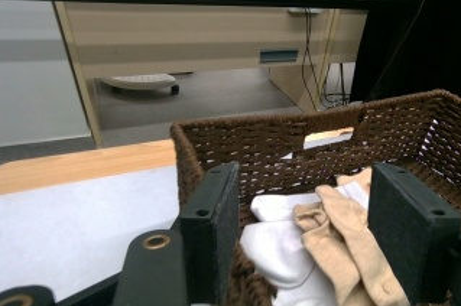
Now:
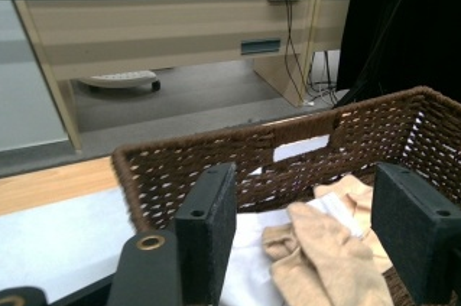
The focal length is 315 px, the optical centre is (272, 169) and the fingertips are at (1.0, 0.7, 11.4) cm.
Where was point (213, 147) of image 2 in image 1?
[253, 130]
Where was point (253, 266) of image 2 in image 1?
[285, 236]
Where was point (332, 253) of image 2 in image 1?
[357, 228]
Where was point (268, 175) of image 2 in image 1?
[297, 160]
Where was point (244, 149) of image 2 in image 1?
[279, 134]
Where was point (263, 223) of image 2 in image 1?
[292, 202]
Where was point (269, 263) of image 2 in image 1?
[300, 234]
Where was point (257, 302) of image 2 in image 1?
[289, 267]
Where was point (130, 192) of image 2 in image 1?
[190, 156]
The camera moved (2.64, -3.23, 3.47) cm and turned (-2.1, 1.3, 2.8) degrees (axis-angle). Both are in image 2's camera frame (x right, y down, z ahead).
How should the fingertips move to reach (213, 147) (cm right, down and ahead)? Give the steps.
Match in image 1: (253, 130)
Lens distortion: small
Corrected for the turn = (253, 130) rotated by (2.1, -1.3, -2.8) degrees = (244, 119)
Parallax in x = 244 - 213 = 31 px
Pixels from centre = 244 - 272 = -28 px
Depth = (focal length × move right - pixels from centre × move ahead) / parallax = (315 × 2.64 - (-28) × 3.47) / 31 = (831.6 - (-97.16)) / 31 = 928.76 / 31 = 30.0 cm
Right of the camera = (x - centre x) × depth / focal length = (213 - 272) × 30.0 / 315 = -5.6 cm
Down from the camera = (y - centre y) × depth / focal length = (147 - 169) × 30.0 / 315 = -2.1 cm
Offset = (right, down, depth) - fingertips = (-5.6, -2.1, 30.0) - (1.0, 0.7, 11.4) = (-6.6, -2.8, 18.6) cm
Between the fingers? no
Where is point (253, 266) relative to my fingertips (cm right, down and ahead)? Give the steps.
Match in image 1: (285, 236)
Lens distortion: small
Corrected for the turn = (285, 236) rotated by (2.1, -1.3, -2.8) degrees = (281, 223)
Parallax in y = 223 - 266 = -43 px
Pixels from centre = 223 - 169 = 54 px
Depth = (focal length × move down - pixels from centre × move ahead) / parallax = (315 × (-3.23) - 54 × 3.47) / (-43) = (-1017.45 - 187.38) / (-43) = -1204.83 / (-43) = 28.0 cm
Right of the camera = (x - centre x) × depth / focal length = (253 - 272) × 28.0 / 315 = -1.7 cm
Down from the camera = (y - centre y) × depth / focal length = (266 - 169) × 28.0 / 315 = 8.6 cm
Offset = (right, down, depth) - fingertips = (-1.7, 8.6, 28.0) - (1.0, 0.7, 11.4) = (-2.7, 7.9, 16.6) cm
Between the fingers? no
